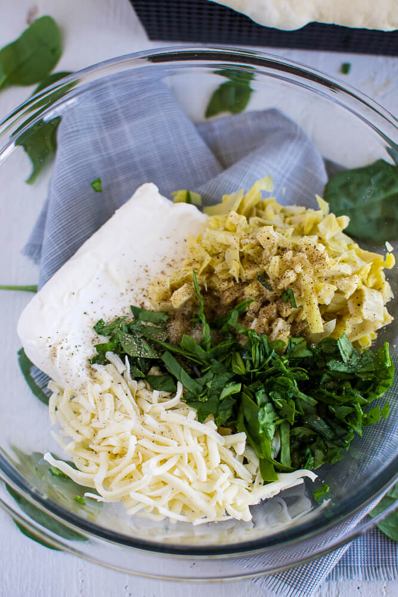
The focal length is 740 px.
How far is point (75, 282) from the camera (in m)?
0.37
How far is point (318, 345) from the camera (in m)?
0.37
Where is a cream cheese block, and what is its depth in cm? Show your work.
Pixel: (105, 283)
Edge pixels: (35, 364), (173, 204)
Apparent size = √((173 - 35)² + (364 - 204)²) = 211 px
Physical size ≈ 10.8 cm
Distance = focal length × physical size / apparent size = 740 × 10.8 / 211 = 37.9 cm
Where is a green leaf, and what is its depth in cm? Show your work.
Pixel: (45, 518)
Edge pixels: (6, 486), (86, 540)
Apparent size = √((86 - 6)² + (540 - 486)²) = 97 px
Physical size ≈ 4.8 cm
Distance = focal length × physical size / apparent size = 740 × 4.8 / 97 = 36.6 cm
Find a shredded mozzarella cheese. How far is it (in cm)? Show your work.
Pixel: (156, 451)
Edge pixels: (51, 406), (271, 496)
Apparent size = √((271 - 51)² + (496 - 406)²) = 238 px
Physical size ≈ 11.3 cm
Distance = focal length × physical size / apparent size = 740 × 11.3 / 238 = 35.1 cm
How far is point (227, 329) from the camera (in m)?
0.37
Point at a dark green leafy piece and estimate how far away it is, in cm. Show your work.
Pixel: (202, 316)
Edge pixels: (193, 271), (208, 349)
Apparent size = √((208 - 193)² + (349 - 271)²) = 79 px
Physical size ≈ 4.0 cm
Distance = focal length × physical size / apparent size = 740 × 4.0 / 79 = 37.5 cm
